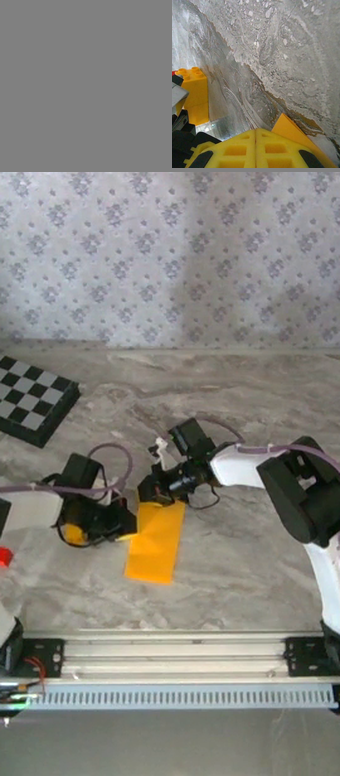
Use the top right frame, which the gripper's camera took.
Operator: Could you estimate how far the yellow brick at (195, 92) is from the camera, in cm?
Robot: About 17.1cm
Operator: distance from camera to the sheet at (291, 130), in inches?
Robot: About 2.8in
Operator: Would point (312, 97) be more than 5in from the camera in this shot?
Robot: No
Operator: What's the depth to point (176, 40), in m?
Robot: About 0.295m
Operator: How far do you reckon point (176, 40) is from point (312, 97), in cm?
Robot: About 32.5cm
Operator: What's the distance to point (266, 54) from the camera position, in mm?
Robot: About 77mm
